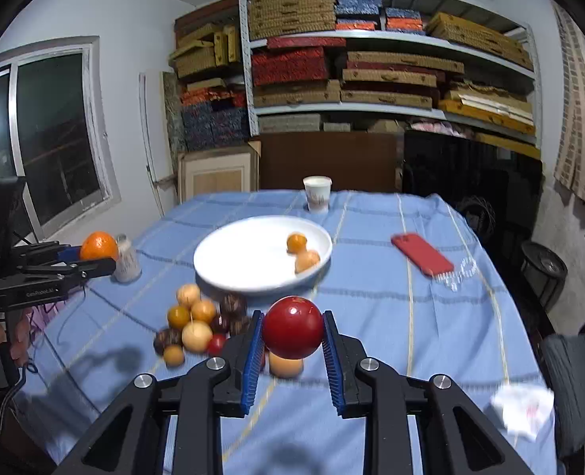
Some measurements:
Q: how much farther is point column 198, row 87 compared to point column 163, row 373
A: 123.3 cm.
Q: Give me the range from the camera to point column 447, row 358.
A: 23.3 cm, roughly.
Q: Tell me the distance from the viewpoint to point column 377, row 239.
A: The depth is 50.8 cm.
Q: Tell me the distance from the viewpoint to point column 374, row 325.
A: I'd say 30.7 cm.
